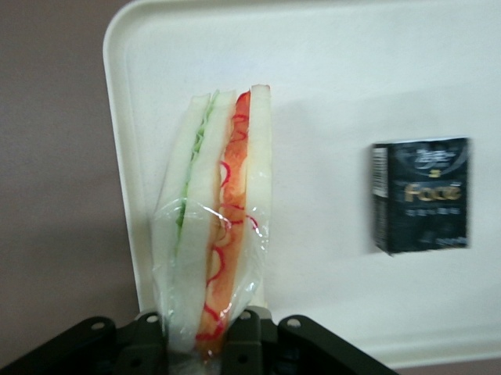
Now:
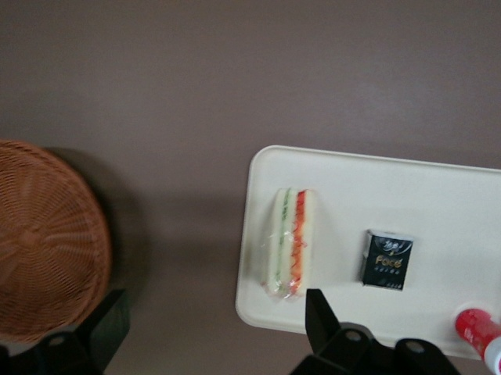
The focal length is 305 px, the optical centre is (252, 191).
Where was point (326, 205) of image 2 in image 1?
[280, 113]
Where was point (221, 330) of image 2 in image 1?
out of view
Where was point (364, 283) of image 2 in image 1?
[390, 251]
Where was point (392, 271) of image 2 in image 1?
[444, 210]
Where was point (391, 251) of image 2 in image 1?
[434, 167]
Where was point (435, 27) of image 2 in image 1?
out of view
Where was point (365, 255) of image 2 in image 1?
[381, 194]
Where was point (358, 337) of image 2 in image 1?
on the gripper
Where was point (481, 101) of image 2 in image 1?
out of view
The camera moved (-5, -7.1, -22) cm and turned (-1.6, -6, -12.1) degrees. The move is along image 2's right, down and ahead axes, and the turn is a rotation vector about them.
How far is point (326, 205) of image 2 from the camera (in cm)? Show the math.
Match in image 1: (280, 113)
Lens distortion: small
Without the rotation = (280, 113) rotated by (1.6, 6, 12.1) degrees = (330, 114)
Parallax in y = 114 − 205 = -91 px
Pixels from centre = 114 − 191 = -77 px
Depth = (focal length × move down − pixels from centre × move ahead) ÷ parallax = (305 × (-7.1) − (-77) × (-22)) ÷ (-91) = (-2165.5 − 1694) ÷ (-91) = -3859.5 ÷ (-91) = 42.4 cm
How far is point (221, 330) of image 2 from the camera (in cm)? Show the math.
Match in image 1: out of view, so can't triangulate
Estimated depth ≈ 46.2 cm
